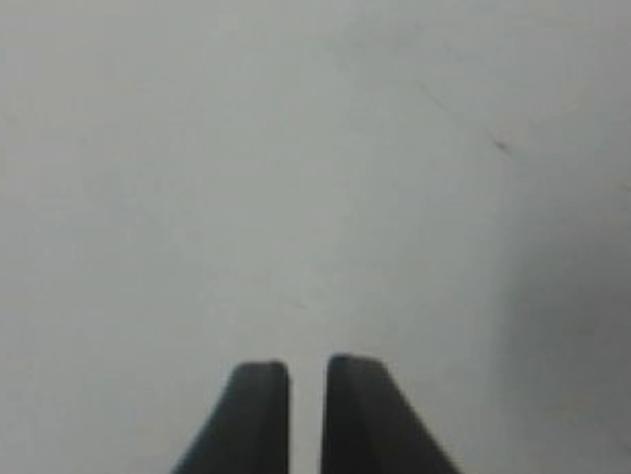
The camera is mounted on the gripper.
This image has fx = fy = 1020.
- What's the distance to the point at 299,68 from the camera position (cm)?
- 22.1 cm.
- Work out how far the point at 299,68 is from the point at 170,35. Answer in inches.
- 1.3 in.
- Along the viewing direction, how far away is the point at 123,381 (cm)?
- 22.9 cm.
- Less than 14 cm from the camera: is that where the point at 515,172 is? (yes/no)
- No.
